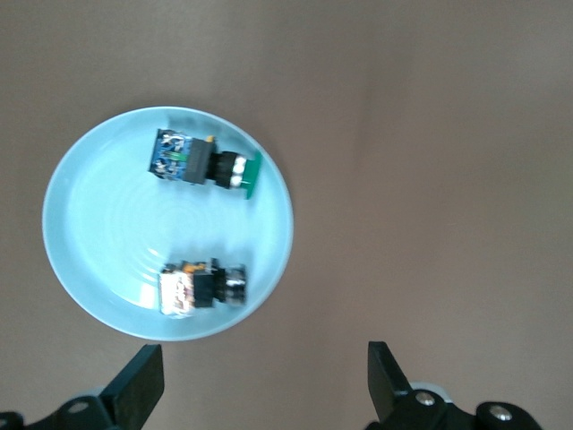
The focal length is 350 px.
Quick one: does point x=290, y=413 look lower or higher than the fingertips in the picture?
Lower
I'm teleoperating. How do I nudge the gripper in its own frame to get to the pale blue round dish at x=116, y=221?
12.8 cm to the left, 5.0 cm up, 11.7 cm forward
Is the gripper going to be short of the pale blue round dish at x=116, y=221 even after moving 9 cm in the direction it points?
Yes
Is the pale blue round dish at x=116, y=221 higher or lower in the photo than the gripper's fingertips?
Higher
